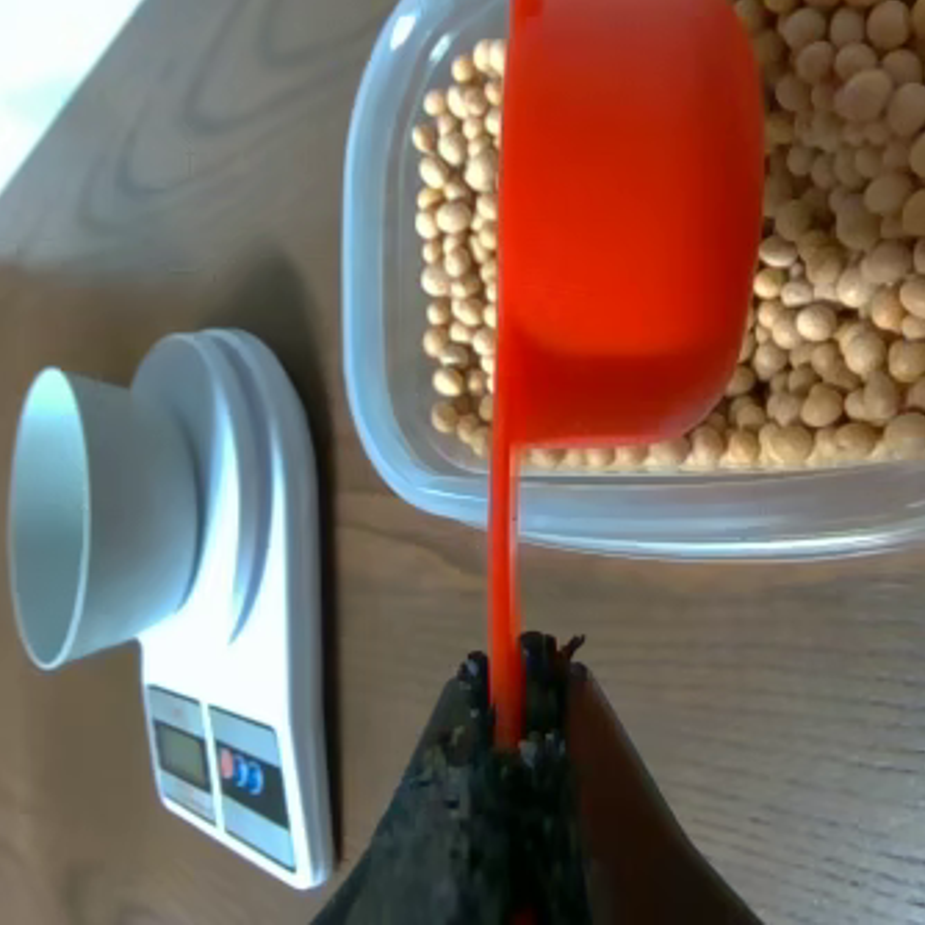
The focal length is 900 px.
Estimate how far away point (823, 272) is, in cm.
15.1
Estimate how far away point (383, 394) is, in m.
0.20
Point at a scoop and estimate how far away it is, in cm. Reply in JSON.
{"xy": [630, 150], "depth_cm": 10.4}
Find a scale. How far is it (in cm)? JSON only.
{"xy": [231, 646], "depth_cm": 36.4}
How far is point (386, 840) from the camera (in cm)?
6.7
